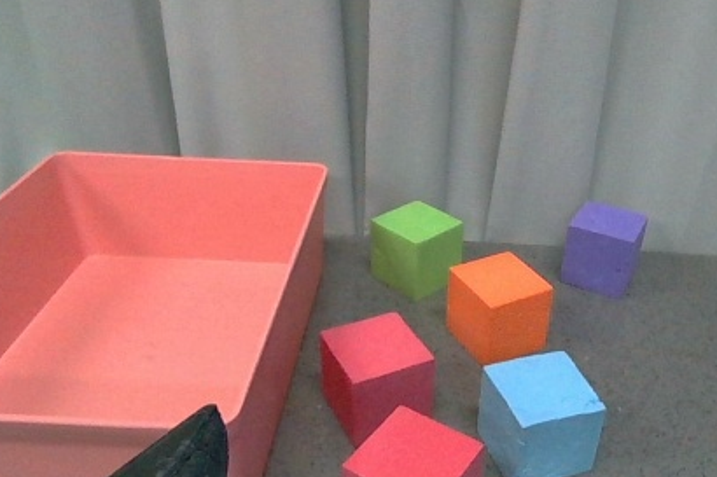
By how much, and which way, is the light-blue foam cube seen at 541,425 off to the side of the gripper?
A) left 4.6 cm B) right 4.6 cm
B
How far are the pincers' tips from the orange foam cube seen at 497,299?
A) 43.0 cm B) 13.2 cm C) 7.3 cm D) 23.8 cm
A
Measured only along the gripper's pointing direction, how far away from the fingertips is the light-blue foam cube seen at 541,425?
A) 16.5 cm B) 25.1 cm
B
